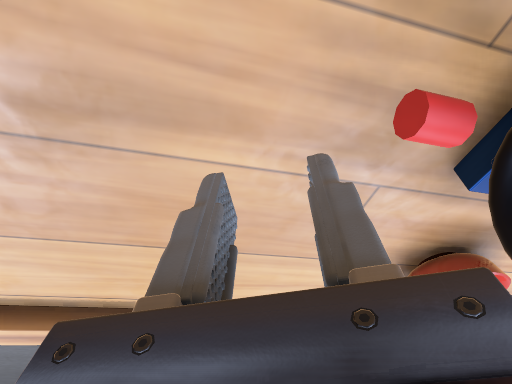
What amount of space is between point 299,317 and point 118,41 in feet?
0.550

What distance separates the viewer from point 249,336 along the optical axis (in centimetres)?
5.9

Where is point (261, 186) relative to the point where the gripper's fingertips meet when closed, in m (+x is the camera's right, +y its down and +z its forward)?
(-0.002, -0.003, 0.104)

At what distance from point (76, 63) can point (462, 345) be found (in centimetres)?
20.2

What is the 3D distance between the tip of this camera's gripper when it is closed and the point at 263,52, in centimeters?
8.0

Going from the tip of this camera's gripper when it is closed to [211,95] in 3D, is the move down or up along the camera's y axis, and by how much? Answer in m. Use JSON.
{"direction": "up", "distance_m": 0.057}

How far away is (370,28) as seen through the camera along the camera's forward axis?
17.2 centimetres

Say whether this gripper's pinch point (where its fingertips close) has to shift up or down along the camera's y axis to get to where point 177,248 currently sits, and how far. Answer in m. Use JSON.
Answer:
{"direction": "down", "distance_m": 0.020}

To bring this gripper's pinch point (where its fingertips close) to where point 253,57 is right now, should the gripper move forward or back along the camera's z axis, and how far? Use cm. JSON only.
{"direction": "forward", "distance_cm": 2.5}

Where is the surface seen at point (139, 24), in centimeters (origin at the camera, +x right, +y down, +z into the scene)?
(-5.9, -8.5, 16.1)

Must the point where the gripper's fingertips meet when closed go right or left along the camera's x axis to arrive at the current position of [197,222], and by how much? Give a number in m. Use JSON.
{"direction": "left", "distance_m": 0.028}

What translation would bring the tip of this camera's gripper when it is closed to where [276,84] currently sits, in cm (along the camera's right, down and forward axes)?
(0.6, -6.4, 3.8)

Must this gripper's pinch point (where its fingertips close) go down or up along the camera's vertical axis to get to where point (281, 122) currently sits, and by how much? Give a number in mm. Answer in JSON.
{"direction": "up", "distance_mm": 45}

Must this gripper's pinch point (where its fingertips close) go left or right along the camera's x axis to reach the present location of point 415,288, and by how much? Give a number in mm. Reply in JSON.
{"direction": "right", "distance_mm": 24}

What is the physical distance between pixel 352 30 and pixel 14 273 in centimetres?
37.5

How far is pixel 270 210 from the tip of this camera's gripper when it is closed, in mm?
129

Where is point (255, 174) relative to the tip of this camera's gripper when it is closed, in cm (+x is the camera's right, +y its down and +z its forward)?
(-0.7, -1.2, 9.3)

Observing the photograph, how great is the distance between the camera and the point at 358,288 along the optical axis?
63 mm

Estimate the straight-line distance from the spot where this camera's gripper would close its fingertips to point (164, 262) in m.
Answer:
0.069

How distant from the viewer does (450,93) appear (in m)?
0.206
